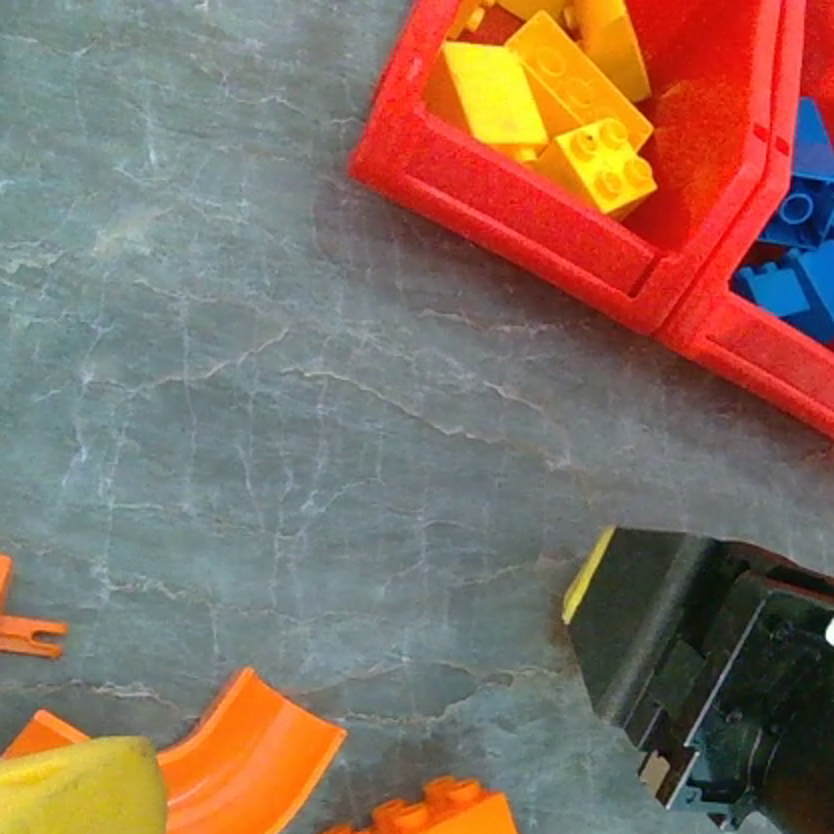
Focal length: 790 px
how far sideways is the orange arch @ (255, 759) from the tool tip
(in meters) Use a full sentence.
Lining my fingers up with the orange arch @ (255, 759) takes a sideways move of 0.072 m to the left.
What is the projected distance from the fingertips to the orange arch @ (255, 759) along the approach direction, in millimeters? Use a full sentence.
The remaining forward travel before the fingers are even with the orange arch @ (255, 759) is 77 mm.
